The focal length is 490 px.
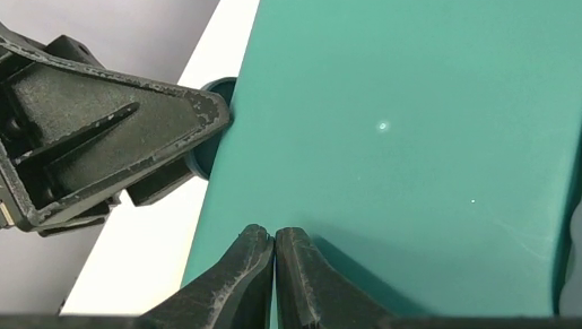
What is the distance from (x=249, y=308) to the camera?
92 mm

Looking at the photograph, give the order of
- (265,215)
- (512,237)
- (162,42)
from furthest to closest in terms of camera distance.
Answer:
1. (162,42)
2. (265,215)
3. (512,237)

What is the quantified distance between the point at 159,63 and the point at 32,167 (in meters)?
0.396

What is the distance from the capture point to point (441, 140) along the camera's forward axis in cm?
14.0

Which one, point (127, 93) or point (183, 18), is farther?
point (183, 18)

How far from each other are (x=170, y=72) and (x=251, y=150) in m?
0.420

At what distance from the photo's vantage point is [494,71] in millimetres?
139

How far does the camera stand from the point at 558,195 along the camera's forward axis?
12.5 centimetres

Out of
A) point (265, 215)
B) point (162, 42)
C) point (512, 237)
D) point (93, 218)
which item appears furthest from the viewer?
point (162, 42)

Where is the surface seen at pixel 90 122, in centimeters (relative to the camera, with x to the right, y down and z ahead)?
(-7.5, -1.6, 18.1)

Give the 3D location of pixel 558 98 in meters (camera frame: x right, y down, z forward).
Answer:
(0.071, -0.017, 0.130)

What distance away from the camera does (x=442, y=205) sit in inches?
5.35

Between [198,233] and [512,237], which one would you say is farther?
[198,233]

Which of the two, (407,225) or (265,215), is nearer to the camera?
(407,225)

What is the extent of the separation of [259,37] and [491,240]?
0.361 feet

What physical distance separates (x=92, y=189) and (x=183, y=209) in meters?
0.272

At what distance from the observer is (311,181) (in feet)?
0.518

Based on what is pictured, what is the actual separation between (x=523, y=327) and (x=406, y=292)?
0.104m

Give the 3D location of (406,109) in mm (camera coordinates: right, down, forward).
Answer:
(35, -17, 148)

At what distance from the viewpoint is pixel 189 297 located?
0.089m

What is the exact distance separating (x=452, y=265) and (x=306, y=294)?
0.183ft

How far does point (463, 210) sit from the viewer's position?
0.133m

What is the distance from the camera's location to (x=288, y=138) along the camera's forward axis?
167 millimetres
